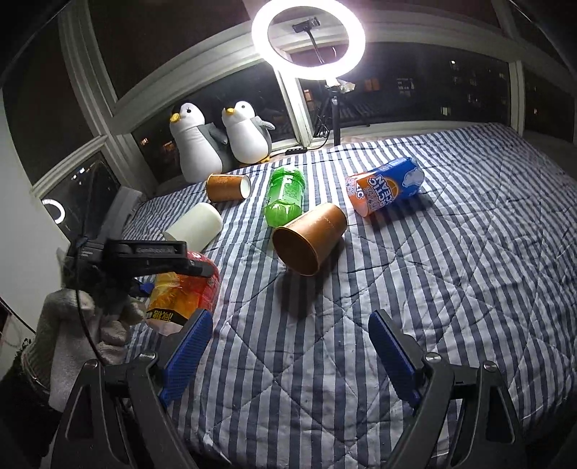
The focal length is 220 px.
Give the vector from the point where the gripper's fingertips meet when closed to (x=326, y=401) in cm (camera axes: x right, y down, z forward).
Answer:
(3.3, 10.5, 4.2)

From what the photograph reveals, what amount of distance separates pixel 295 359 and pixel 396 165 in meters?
0.302

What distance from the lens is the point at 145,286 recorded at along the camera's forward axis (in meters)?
0.256

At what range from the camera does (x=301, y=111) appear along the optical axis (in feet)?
1.910

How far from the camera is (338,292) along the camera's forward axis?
0.254 meters

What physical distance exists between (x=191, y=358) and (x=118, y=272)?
12.9 cm

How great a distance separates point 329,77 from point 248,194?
36.7 centimetres

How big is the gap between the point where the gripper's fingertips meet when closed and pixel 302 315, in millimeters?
124

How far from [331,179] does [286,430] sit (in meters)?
0.435

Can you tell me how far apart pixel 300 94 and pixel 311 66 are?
136 millimetres

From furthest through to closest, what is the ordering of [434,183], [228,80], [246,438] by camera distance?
[228,80] → [434,183] → [246,438]

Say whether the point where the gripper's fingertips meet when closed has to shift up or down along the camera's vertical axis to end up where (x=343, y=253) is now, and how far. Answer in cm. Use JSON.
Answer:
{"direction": "up", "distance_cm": 3.2}

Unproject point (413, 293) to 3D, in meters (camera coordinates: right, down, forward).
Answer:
(0.139, 0.049, 0.221)

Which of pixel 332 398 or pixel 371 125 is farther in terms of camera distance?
pixel 371 125

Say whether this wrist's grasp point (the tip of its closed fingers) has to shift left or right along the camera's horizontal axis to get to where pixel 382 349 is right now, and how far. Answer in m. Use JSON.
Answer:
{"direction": "right", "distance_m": 0.044}

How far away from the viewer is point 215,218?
0.388 metres

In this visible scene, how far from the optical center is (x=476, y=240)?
230mm

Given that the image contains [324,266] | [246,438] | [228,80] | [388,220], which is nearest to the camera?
[246,438]

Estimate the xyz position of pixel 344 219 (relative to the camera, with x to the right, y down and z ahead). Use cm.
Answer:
(7.4, -4.1, 29.1)

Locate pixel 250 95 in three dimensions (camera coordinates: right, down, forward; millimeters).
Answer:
(-128, -497, 584)

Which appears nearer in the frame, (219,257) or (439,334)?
(439,334)

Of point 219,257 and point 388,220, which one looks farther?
point 219,257

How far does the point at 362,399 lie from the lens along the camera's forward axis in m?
0.163

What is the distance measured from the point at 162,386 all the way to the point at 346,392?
0.555 feet

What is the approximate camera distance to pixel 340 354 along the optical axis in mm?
202

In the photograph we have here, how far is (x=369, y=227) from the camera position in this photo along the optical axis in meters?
0.312

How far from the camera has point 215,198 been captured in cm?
48.2
